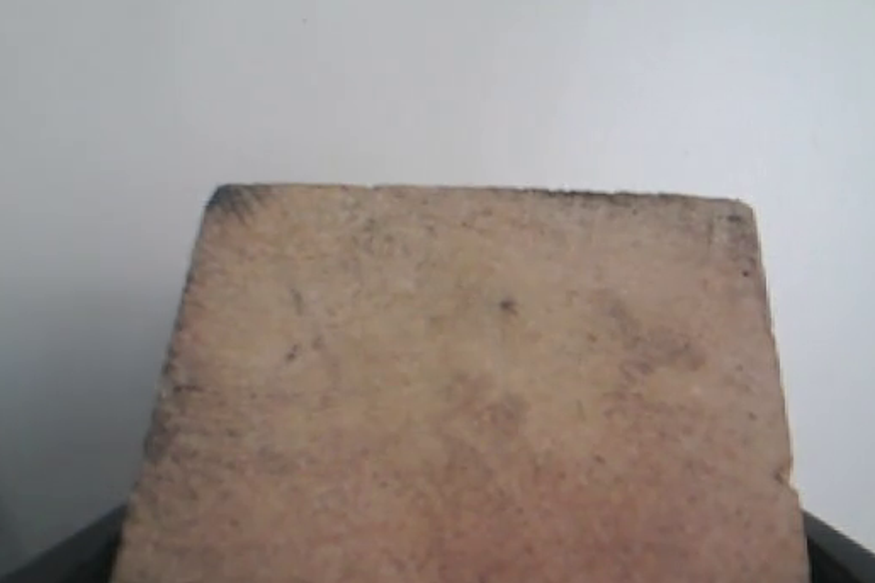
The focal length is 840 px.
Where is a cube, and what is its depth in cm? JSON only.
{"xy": [464, 503], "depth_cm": 9.8}
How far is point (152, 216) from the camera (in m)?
0.214
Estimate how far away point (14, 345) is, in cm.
21.6
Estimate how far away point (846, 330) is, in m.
0.227
